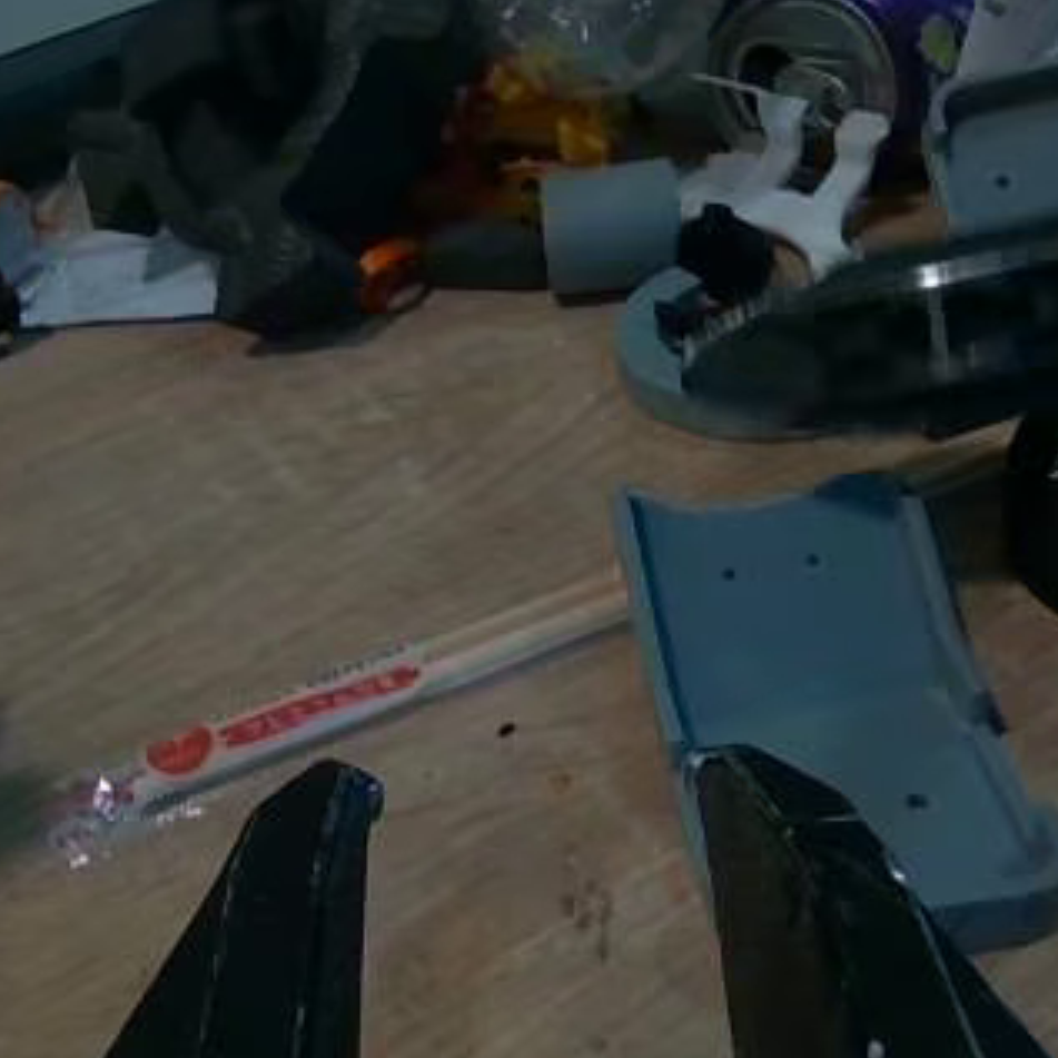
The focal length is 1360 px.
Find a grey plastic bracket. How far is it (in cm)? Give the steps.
Position in the image: (799, 615)
Edge pixels: (671, 756), (978, 678)
Apparent size = sqrt((978 - 671)^2 + (756 - 678)^2) = 317 px
Actual size ≈ 4.7 cm
Depth = focal length * actual size / apparent size = 1360 * 4.7 / 317 = 20.2 cm
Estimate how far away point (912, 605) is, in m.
0.22
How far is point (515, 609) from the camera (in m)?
0.25
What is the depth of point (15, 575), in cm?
28.2
